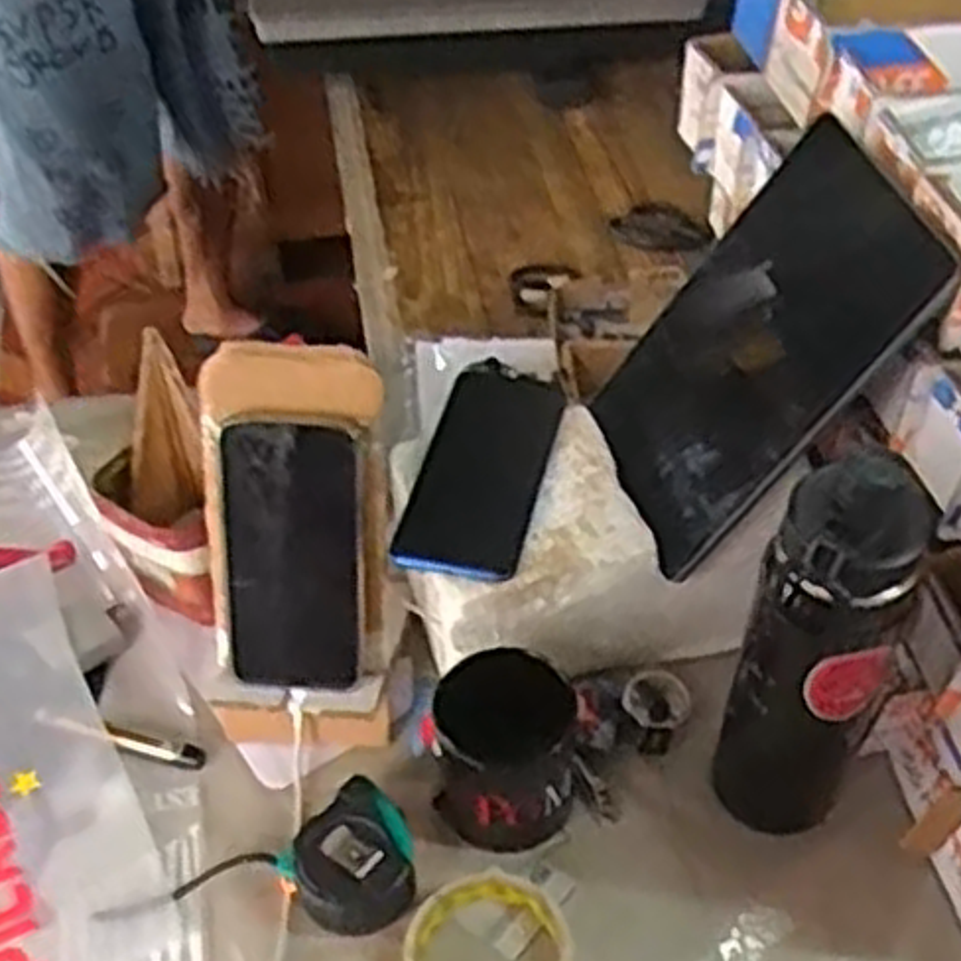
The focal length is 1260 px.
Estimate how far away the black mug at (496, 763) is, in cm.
75.2
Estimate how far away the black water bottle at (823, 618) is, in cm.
70.4
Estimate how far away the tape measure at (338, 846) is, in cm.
73.2
